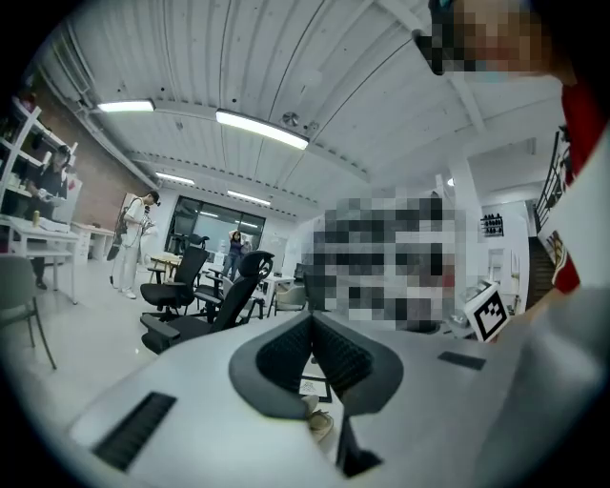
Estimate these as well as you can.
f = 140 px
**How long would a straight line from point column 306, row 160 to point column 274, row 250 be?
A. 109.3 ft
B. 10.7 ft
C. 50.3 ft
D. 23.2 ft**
B. 10.7 ft

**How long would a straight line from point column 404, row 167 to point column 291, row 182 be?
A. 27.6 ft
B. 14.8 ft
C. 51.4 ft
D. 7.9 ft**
D. 7.9 ft

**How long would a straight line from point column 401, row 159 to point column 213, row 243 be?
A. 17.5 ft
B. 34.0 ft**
A. 17.5 ft

